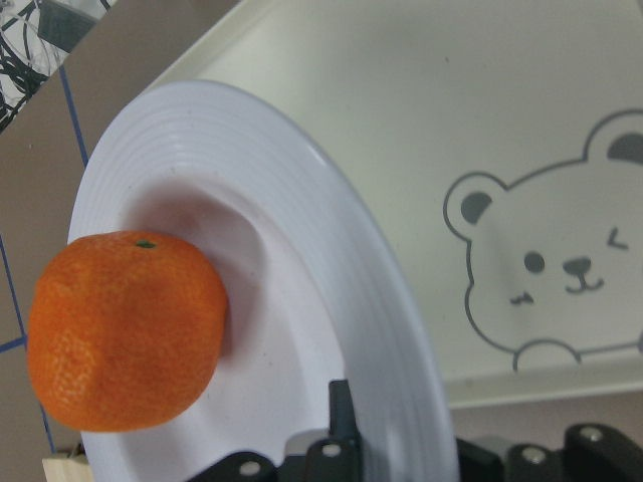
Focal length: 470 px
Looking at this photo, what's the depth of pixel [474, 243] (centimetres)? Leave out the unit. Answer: 23.2
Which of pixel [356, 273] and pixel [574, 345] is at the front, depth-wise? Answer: pixel [356, 273]
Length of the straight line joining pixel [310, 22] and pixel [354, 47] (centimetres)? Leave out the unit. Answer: 3.8
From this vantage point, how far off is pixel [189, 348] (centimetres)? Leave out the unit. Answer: 16.7
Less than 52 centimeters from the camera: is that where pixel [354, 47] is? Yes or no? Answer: yes
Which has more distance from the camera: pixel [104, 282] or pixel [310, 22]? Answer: pixel [310, 22]
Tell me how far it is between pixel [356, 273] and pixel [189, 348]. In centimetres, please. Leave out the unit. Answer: 8.2
